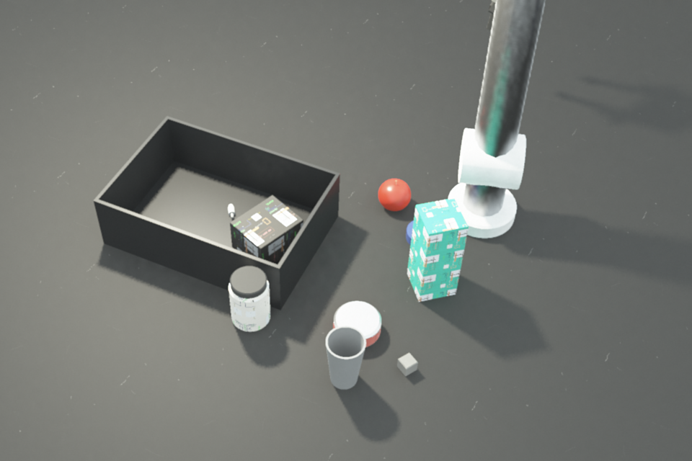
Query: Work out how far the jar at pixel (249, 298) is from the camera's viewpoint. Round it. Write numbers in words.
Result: One hundred sixty-two centimetres
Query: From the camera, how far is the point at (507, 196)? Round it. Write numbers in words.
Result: One hundred eighty-nine centimetres
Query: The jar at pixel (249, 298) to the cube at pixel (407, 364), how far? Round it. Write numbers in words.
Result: Twenty-nine centimetres
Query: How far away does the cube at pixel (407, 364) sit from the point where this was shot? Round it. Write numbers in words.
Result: One hundred sixty-two centimetres
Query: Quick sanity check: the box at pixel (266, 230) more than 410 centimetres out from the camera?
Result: No
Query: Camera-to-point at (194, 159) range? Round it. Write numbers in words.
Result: One hundred ninety-four centimetres
